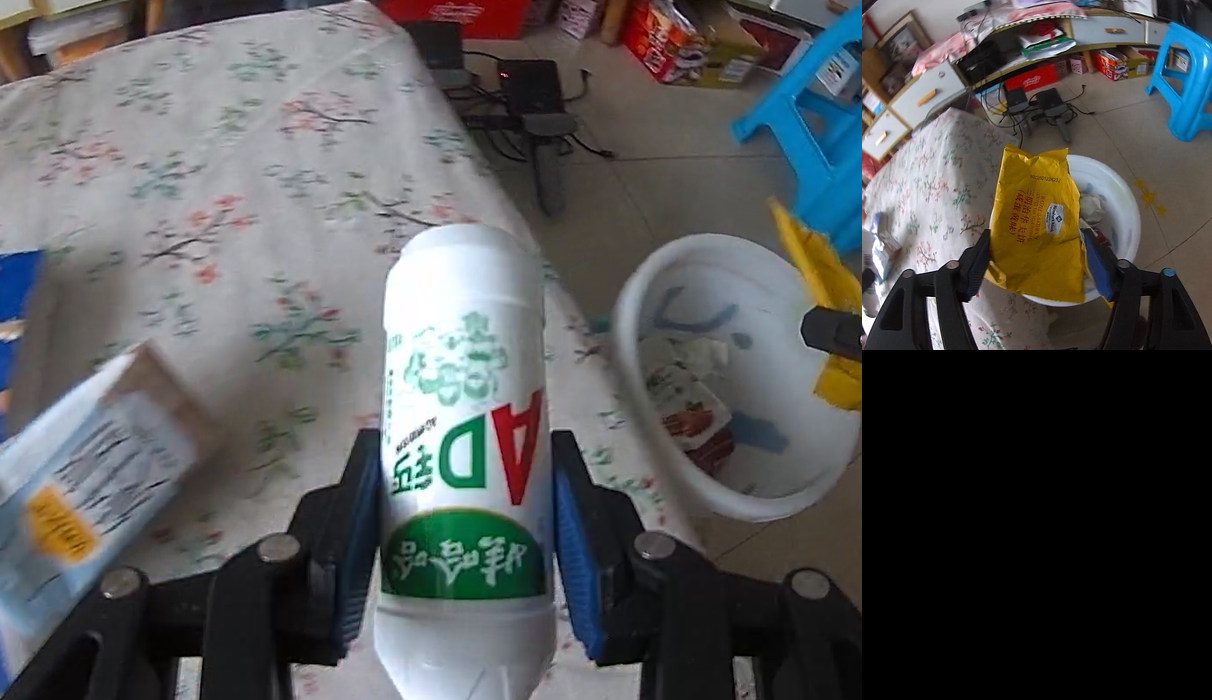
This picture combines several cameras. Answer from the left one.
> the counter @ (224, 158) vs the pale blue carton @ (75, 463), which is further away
The counter
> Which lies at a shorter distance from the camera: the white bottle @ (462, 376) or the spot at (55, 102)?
The white bottle @ (462, 376)
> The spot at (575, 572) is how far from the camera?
0.082 metres
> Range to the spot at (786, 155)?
0.769 metres
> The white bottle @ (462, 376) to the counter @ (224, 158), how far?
0.239 metres
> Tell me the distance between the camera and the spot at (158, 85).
0.290 metres
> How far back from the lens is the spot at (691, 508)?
0.255 metres
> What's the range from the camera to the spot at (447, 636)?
0.084 metres
